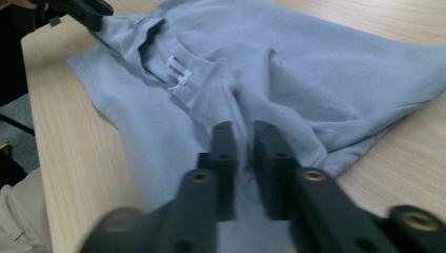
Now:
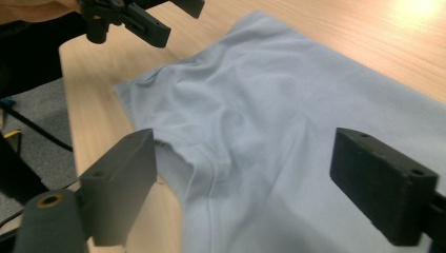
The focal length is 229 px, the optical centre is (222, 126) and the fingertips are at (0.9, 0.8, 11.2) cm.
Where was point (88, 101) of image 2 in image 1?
[47, 79]
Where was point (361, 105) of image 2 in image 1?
[273, 37]
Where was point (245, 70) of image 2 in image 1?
[177, 26]
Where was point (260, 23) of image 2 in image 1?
out of view
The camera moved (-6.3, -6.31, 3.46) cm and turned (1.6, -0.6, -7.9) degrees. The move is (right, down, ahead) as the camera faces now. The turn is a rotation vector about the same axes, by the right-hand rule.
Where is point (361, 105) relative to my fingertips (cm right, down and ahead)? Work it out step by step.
Same point in image 1: (273, 37)
Lens distortion: small
Without the rotation = (273, 37) rotated by (-1.6, 0.6, 7.9) degrees = (286, 52)
Disparity in x = 286 - 361 = -75 px
Pixels from centre = 286 - 222 = 64 px
Depth = (focal length * move right - pixels from centre * move ahead) / disparity = (229 * (-6.3) - 64 * 3.46) / (-75) = (-1442.7 - 221.44) / (-75) = -1664.14 / (-75) = 22.2 cm
Right of the camera ≈ 13.7 cm
Down from the camera ≈ -2.0 cm
Offset = (right, down, depth) - fingertips = (13.7, -2.0, 22.2) - (0.9, 0.8, 11.2) = (12.8, -2.8, 11.0) cm
Would closing now pinch that exact spot? no
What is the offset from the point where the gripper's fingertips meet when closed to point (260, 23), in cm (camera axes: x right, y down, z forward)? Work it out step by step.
Same point in image 1: out of view, so can't triangulate
Depth by eye ≈ 31.0 cm
Right of the camera = (x - centre x) * depth / focal length = (260 - 222) * 31.0 / 229 = 5.1 cm
Down from the camera = (y - centre y) * depth / focal length = (23 - 126) * 31.0 / 229 = -13.9 cm
Offset = (right, down, depth) - fingertips = (5.1, -13.9, 31.0) - (0.9, 0.8, 11.2) = (4.2, -14.7, 19.8) cm
Would closing now pinch that exact spot? no
